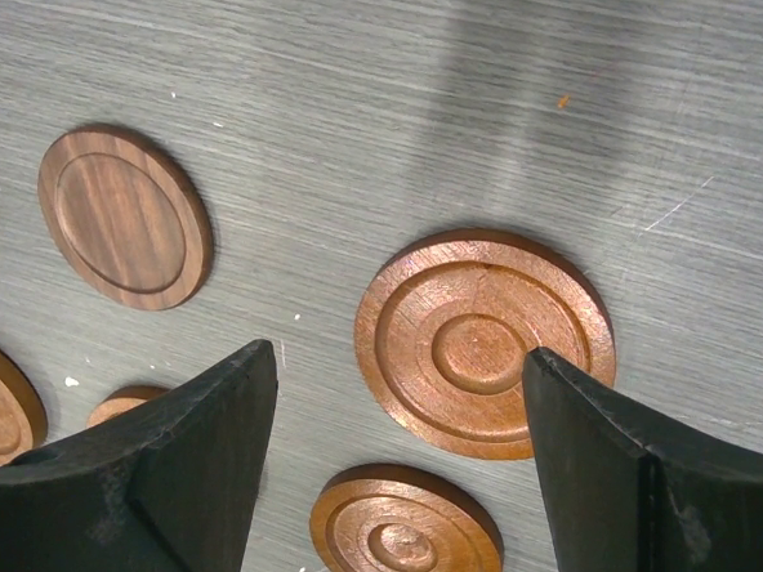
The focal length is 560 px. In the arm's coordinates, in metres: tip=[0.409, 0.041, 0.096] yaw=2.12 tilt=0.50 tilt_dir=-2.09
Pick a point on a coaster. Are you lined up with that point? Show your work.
Coaster: pixel (478, 296)
Spot straight below the gripper: (449, 254)
Gap right in the picture ≈ 0.012 m
Gap up in the picture ≈ -0.018 m
Picture right, in the arm's axes = (cos(yaw), sin(yaw)) = (cos(2.12), sin(2.12)) = (-0.522, 0.853)
Picture up, in the arm's axes = (-sin(yaw), cos(yaw)) = (-0.853, -0.522)
Move = gap right × picture right + gap up × picture up = 0.012 × (-0.522, 0.853) + (-0.018) × (-0.853, -0.522) = (0.009, 0.020) m
New position = tip + move = (0.409, 0.041) + (0.009, 0.020) = (0.418, 0.061) m
Distance to move = √(0.009² + 0.020²) = 0.022 m
Lined up (within 0.02 m)? 0.022 ≥ 0.02, so no
